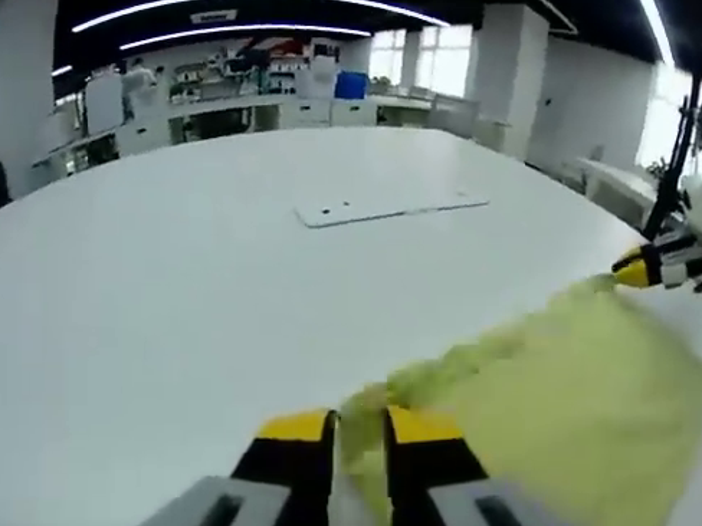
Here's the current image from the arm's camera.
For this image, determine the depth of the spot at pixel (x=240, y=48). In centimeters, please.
Roughly 502.0 centimeters
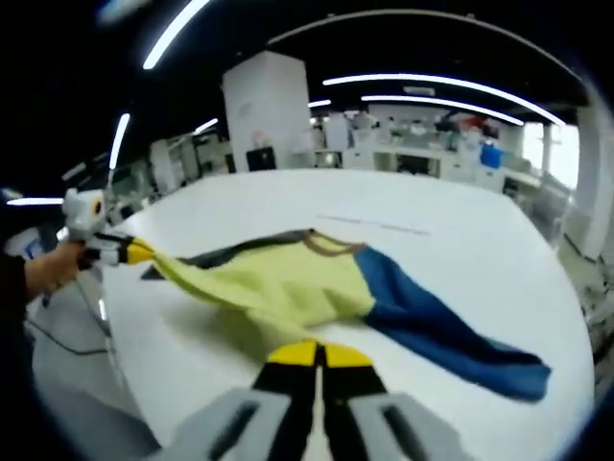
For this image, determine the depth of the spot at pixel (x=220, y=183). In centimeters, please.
Roughly 125.6 centimeters
